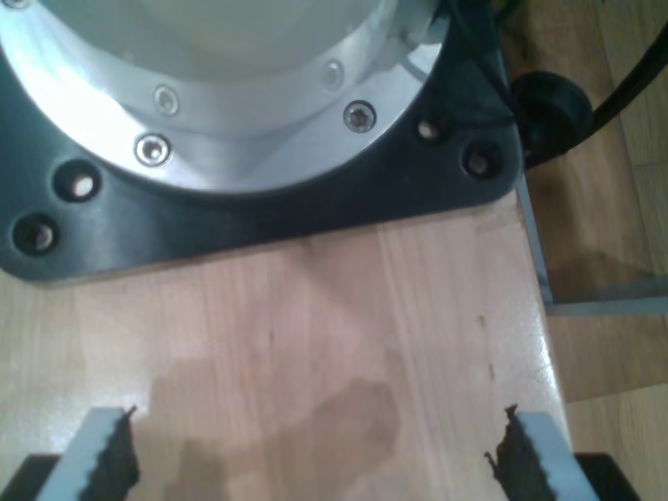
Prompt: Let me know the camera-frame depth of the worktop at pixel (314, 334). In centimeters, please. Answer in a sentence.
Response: Seen from the camera, the worktop at pixel (314, 334) lies at a depth of 17.4 cm.

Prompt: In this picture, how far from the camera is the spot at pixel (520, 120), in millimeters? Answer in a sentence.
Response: Relative to the camera, the spot at pixel (520, 120) sits at a depth of 171 mm.

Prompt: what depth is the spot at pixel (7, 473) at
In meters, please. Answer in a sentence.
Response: The spot at pixel (7, 473) is at a depth of 0.165 m.

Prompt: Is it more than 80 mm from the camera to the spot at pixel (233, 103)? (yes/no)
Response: yes

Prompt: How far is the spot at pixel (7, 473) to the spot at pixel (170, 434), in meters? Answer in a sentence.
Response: The 3D distance between the spot at pixel (7, 473) and the spot at pixel (170, 434) comes to 0.042 m.

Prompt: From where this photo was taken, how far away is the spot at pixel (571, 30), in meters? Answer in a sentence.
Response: From where the picture was taken, the spot at pixel (571, 30) is about 0.853 m away.

